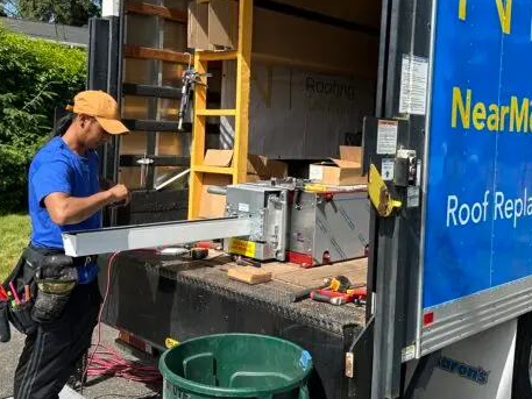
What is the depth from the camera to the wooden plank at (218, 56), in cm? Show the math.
Opposite edges: (194, 57), (237, 55)
True span across the view ~ 30.7 cm
Span in the image = sqrt((237 - 194)**2 + (57 - 55)**2) = 43 px
Focal length ~ 650 px
Depth = focal length * true span / span in the image = 650 * 30.7 / 43 = 464.1 cm
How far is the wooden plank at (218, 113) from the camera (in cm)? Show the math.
Opposite edges: (195, 113), (236, 112)
True span across the view ~ 29.3 cm
Span in the image = sqrt((236 - 195)**2 + (113 - 112)**2) = 41 px
Depth = focal length * true span / span in the image = 650 * 29.3 / 41 = 464.5 cm
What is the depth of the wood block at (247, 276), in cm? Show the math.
Opposite edges: (227, 272), (271, 278)
True span across the view ~ 22.1 cm
Span in the image = sqrt((271 - 227)**2 + (278 - 272)**2) = 44 px
Depth = focal length * true span / span in the image = 650 * 22.1 / 44 = 326.5 cm
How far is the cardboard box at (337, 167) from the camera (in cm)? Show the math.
Opposite edges: (309, 166), (362, 166)
True span across the view ~ 33.4 cm
Span in the image = 362 - 309 = 53 px
Depth = focal length * true span / span in the image = 650 * 33.4 / 53 = 409.6 cm
